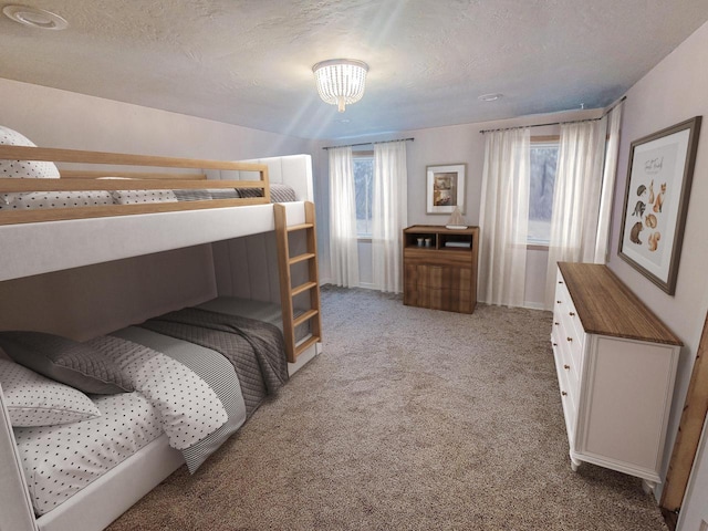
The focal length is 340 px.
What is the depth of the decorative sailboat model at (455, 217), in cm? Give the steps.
Edge pixels: (456, 205), (456, 229)
Real span ≈ 29.4 cm
Apparent span = 229 - 205 = 24 px
Distance = focal length * real span / apparent span = 340 * 29.4 / 24 = 416.5 cm
